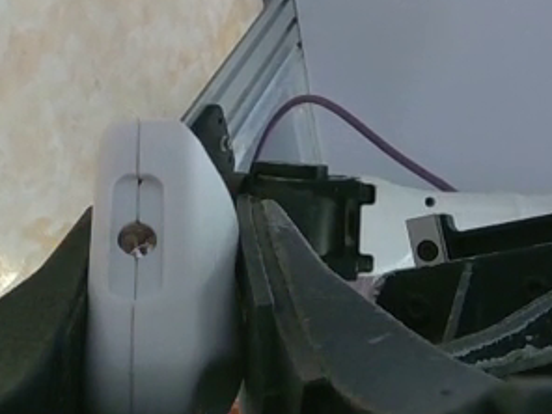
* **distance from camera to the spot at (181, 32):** 0.619 meters
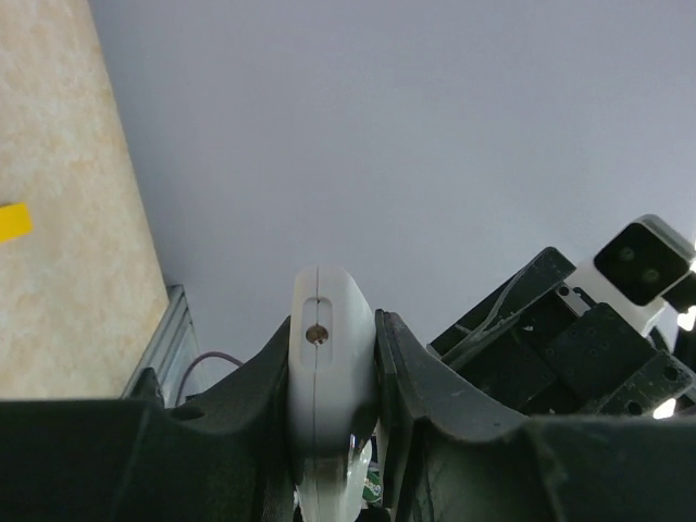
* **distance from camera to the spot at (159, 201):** 0.738 meters
